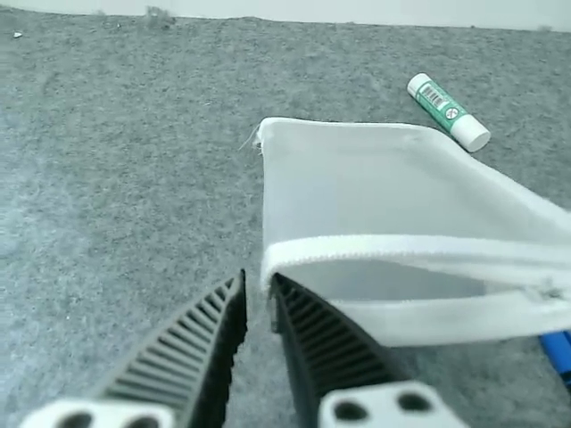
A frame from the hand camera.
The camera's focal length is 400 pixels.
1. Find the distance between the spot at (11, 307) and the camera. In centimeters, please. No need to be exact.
26
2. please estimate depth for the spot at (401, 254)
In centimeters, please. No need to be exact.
14
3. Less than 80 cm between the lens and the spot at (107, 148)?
yes
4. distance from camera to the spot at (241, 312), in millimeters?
118
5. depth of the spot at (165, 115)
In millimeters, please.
368
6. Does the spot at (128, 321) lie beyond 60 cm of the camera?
no
